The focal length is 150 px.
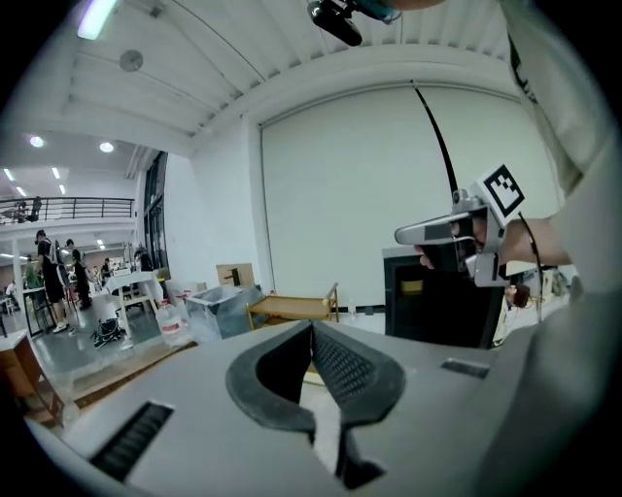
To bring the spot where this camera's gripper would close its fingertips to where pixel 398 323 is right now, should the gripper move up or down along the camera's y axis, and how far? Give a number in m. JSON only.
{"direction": "down", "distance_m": 0.233}

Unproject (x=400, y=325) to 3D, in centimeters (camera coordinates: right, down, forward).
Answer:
(34.5, 29.5, 47.4)

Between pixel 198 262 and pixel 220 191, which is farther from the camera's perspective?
pixel 198 262

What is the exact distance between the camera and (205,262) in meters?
1.71

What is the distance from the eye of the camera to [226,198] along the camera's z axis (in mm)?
1474

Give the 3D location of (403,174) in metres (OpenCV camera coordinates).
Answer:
(0.789, -0.636, 1.047)

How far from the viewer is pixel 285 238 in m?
1.45

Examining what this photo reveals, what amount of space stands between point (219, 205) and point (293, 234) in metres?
0.98

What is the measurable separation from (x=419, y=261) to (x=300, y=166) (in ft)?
4.44

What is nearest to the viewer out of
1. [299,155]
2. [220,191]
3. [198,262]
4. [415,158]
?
[415,158]

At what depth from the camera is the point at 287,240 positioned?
1.45m

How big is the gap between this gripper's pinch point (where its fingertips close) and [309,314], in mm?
890

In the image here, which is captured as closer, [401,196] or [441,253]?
[441,253]

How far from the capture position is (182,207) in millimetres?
1907

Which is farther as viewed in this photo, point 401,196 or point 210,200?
point 210,200

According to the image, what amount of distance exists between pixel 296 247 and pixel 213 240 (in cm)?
108.2

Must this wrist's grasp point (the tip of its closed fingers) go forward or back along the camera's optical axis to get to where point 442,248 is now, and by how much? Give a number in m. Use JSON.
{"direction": "forward", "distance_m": 0.052}

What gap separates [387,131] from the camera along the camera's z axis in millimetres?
1044

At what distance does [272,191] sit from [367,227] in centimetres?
102.6

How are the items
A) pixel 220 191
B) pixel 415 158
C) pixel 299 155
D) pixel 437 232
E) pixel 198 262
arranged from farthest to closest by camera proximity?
pixel 198 262, pixel 220 191, pixel 299 155, pixel 415 158, pixel 437 232

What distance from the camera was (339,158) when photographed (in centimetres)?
121.6

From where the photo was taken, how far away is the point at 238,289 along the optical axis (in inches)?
49.83

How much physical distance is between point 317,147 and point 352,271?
1.24 metres

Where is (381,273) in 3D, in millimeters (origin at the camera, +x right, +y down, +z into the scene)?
(602, 208, 1173)

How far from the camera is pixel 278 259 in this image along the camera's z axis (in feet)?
4.91

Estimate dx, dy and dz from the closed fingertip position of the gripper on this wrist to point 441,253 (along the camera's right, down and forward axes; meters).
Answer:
(0.177, -0.046, 0.057)

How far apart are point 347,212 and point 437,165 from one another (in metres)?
0.93
